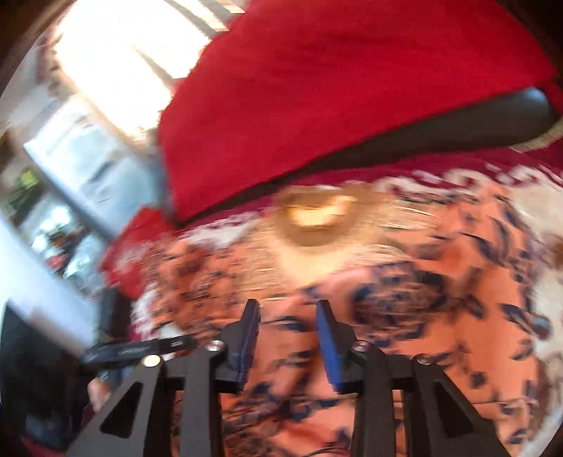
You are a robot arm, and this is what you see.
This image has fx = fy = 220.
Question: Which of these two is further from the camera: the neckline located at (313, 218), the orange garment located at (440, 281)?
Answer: neckline

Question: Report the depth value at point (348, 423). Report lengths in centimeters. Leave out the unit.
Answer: 11.1

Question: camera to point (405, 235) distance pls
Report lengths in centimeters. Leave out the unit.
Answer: 17.3

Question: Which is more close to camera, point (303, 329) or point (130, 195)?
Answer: point (303, 329)

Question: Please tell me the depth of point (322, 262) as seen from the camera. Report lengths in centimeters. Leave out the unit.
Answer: 22.9

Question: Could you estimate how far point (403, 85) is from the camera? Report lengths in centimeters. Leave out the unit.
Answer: 22.8

